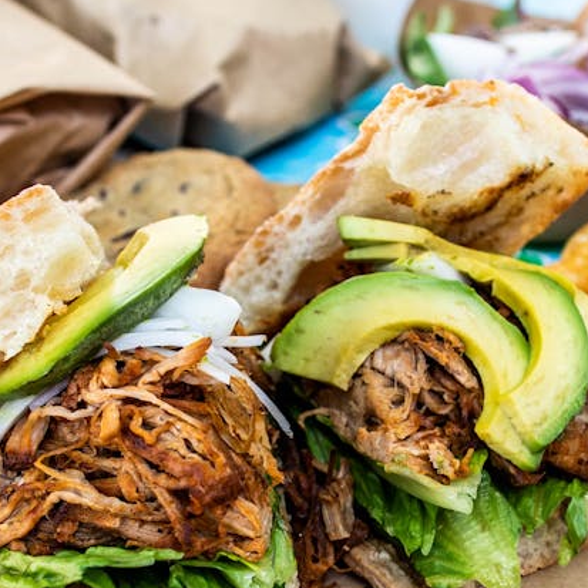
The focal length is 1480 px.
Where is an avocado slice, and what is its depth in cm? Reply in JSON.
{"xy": [479, 271], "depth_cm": 36.5}
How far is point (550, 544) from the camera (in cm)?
37.7
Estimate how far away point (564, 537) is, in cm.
37.7
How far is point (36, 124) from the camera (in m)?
0.482
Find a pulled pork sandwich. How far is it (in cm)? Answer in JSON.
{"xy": [443, 352], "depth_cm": 35.3}
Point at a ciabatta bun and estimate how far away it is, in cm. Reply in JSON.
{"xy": [423, 184], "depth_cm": 36.8}
